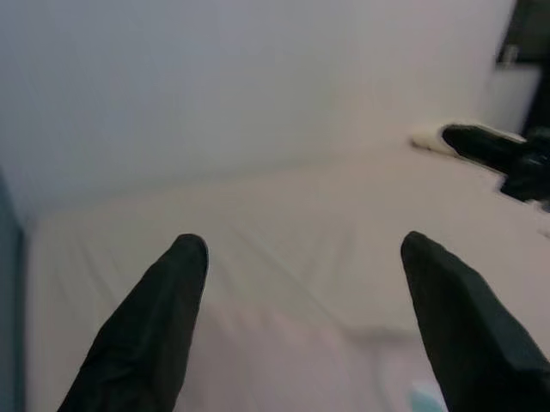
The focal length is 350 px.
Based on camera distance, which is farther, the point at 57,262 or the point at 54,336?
the point at 57,262

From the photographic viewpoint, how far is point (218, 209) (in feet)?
2.721

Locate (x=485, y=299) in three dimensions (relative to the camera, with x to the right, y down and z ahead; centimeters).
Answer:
(4.3, 1.8, 7.2)

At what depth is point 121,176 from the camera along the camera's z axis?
0.846 metres

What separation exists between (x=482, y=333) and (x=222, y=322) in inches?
19.70

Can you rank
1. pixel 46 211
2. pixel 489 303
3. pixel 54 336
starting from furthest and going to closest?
1. pixel 46 211
2. pixel 54 336
3. pixel 489 303

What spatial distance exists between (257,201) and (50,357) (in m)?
0.517

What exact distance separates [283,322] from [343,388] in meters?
0.128

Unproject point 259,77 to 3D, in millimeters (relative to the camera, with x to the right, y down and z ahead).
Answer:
(-37, -335, 905)

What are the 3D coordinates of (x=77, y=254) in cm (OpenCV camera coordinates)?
(-36.7, 8.5, 66.5)

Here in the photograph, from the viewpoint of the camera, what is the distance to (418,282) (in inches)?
3.70

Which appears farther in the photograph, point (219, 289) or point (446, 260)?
point (219, 289)

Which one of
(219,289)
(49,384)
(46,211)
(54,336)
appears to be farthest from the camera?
(46,211)

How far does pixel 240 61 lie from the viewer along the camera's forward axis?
2.848 feet

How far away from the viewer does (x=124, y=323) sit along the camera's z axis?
0.065m

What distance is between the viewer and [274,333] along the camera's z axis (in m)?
0.508

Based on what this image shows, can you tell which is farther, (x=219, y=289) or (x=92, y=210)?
(x=92, y=210)

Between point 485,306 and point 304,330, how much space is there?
463 millimetres

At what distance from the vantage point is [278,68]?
91.5cm

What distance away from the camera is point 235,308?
0.555 m

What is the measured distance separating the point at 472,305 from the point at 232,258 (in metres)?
0.619

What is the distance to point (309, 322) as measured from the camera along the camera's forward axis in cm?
52.2

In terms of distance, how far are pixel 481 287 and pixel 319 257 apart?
61.5cm
